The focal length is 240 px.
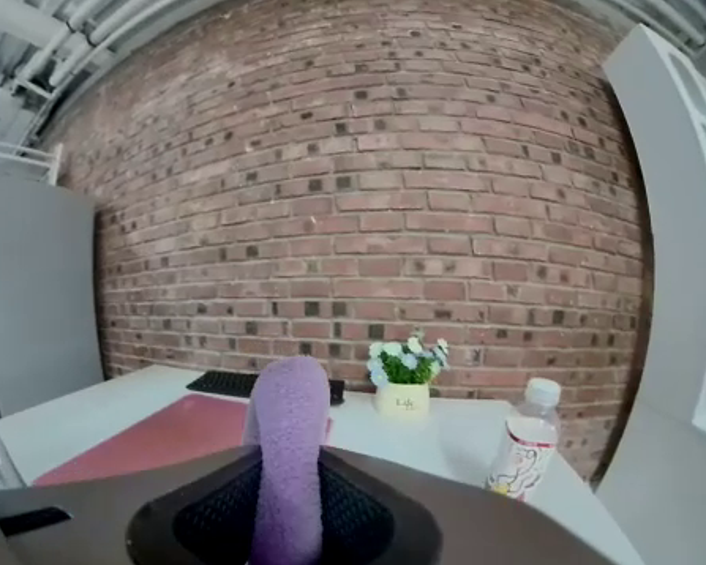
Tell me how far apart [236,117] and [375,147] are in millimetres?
482

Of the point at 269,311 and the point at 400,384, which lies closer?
the point at 400,384

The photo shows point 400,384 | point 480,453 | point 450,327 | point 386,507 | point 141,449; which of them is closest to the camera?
point 386,507

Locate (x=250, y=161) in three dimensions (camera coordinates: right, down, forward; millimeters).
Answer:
(-303, -396, 692)

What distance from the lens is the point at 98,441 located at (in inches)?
8.61

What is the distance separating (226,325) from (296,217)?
403mm

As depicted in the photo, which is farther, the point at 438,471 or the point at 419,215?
the point at 419,215

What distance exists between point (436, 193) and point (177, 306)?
895 mm

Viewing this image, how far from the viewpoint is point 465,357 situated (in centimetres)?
63.9

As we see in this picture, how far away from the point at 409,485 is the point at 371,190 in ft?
2.256

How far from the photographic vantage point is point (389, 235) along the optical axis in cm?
66.3

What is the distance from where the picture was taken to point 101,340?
2.335 ft

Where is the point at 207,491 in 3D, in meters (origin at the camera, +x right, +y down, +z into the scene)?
(-0.039, 0.060, 0.044)

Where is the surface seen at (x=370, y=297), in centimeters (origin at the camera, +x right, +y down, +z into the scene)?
(4.8, 4.0, 65.9)

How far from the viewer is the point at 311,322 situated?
2.180 feet

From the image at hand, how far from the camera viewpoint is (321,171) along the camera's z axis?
2.224ft

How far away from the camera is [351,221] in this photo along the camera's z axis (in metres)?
0.669

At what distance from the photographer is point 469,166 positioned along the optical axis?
658 millimetres

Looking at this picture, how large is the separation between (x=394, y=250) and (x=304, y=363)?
0.588m

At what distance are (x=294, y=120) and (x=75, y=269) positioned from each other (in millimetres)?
1009

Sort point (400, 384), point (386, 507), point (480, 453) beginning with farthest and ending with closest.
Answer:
point (400, 384)
point (480, 453)
point (386, 507)

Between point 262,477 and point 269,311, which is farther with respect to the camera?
point 269,311

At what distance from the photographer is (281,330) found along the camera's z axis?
26.28 inches
